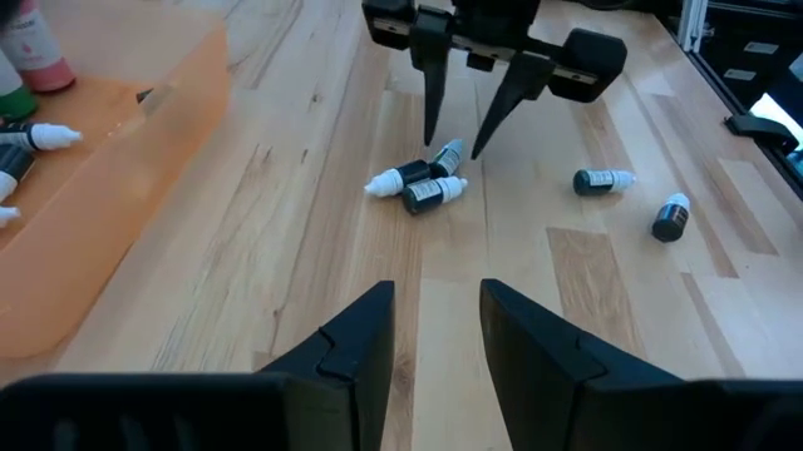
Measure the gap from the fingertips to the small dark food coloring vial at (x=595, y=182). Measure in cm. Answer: around 24.2 cm
